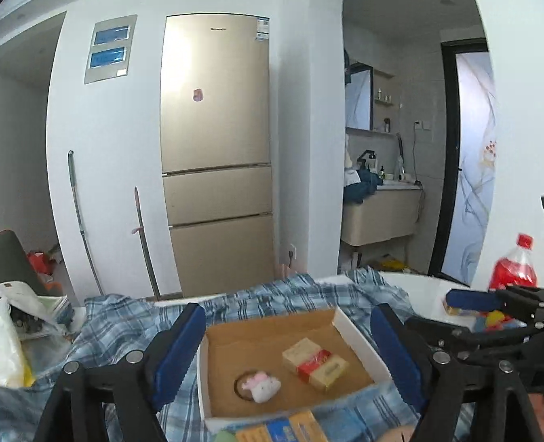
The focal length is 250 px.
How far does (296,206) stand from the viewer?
160.0cm

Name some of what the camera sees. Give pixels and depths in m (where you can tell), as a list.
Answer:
- refrigerator [216, 160]: 1.108 m
- red-labelled drink bottle [512, 267]
- yellow-and-red tissue pack [314, 363]: 0.302 m
- yellow-and-blue tissue pack [283, 439]: 0.176 m
- small white-and-pink plush toy [262, 385]: 0.263 m
- blue plaid cloth [127, 318]: 0.400 m

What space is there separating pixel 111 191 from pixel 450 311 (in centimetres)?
177.0

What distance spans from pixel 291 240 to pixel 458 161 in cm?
149.1

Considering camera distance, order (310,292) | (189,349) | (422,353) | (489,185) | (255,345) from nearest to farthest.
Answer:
(422,353) → (189,349) → (255,345) → (310,292) → (489,185)

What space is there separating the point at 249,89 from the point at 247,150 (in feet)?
0.995

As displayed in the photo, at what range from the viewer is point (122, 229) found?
1458 millimetres

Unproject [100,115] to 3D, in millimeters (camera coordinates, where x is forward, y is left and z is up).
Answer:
(1219, 1120, 698)

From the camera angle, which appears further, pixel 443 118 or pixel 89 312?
pixel 443 118

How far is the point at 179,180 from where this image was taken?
1.072 m

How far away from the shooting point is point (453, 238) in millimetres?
1670

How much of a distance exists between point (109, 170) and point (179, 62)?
845 millimetres

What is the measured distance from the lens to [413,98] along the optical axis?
1810 mm

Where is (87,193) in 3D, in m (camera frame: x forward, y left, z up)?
(1.313, 1.226, 0.203)

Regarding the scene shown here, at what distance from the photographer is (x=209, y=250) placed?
1.201 meters

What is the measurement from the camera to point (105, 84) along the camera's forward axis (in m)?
1.170

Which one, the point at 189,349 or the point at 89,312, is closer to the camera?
the point at 189,349

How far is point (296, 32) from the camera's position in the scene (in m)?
1.271
